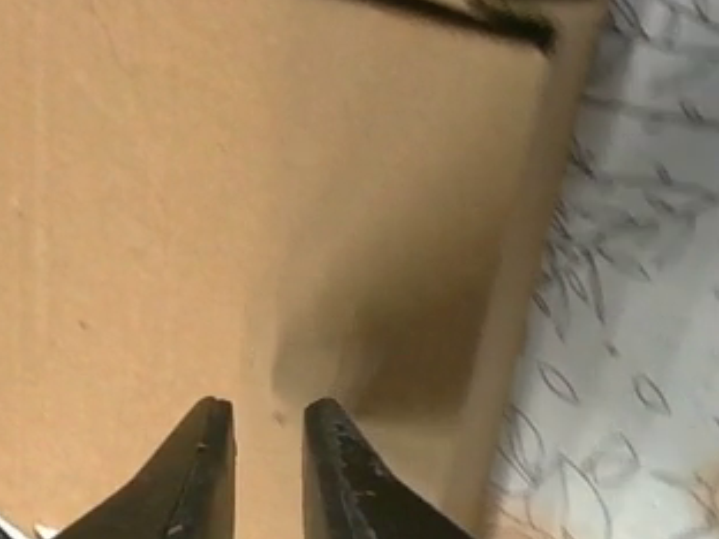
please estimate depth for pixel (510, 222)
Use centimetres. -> 12.8cm
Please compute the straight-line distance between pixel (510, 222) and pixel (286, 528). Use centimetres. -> 7.1cm
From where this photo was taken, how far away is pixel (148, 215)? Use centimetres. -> 15.8cm
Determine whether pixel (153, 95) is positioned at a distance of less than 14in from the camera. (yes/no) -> yes
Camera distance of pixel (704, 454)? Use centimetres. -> 14.7cm
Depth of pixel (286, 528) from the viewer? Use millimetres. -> 167mm
